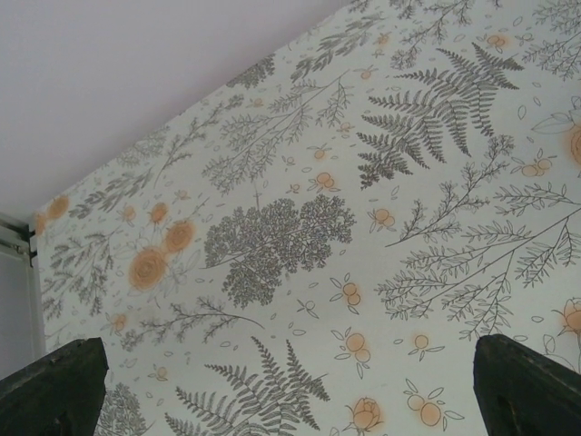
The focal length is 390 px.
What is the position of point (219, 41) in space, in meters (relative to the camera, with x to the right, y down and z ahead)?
(-0.071, -0.176, 0.388)

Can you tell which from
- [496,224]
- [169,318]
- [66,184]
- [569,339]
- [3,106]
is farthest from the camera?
[66,184]

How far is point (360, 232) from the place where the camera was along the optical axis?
0.30 meters

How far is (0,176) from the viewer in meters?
0.41

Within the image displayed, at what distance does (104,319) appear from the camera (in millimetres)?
348

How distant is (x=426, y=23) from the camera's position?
1.174 ft

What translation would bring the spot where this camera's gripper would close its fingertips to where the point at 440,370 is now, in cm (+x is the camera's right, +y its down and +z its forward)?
(9.4, 6.0, 15.1)

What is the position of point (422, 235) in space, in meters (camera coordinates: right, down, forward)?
(0.094, 0.013, 0.283)

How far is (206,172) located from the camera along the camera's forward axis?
0.38m

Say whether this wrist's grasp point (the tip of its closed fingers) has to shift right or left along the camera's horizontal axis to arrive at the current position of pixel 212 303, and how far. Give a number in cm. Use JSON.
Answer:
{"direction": "left", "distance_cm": 6.2}

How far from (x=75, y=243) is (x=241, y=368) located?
0.23 metres

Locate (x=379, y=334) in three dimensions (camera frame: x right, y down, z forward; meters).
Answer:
(0.060, 0.079, 0.266)

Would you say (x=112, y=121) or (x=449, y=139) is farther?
(x=112, y=121)

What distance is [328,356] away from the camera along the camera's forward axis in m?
0.27

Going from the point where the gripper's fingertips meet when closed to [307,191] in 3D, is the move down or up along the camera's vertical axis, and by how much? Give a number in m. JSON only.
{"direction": "up", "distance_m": 0.057}

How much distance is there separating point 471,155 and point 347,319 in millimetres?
152

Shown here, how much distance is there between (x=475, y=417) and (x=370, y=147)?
0.20 meters

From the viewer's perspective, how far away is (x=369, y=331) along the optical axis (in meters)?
0.27

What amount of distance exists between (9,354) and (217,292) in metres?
0.24

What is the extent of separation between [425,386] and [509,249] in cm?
10.4

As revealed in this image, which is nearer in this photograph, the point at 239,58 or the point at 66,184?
the point at 239,58

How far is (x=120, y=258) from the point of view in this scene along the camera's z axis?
1.214 ft

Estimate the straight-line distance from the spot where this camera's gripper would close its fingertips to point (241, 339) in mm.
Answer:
214

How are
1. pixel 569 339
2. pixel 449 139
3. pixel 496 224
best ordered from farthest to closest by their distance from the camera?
1. pixel 449 139
2. pixel 496 224
3. pixel 569 339

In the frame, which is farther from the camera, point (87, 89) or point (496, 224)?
point (87, 89)

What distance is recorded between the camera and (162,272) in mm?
346

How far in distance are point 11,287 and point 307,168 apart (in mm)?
354
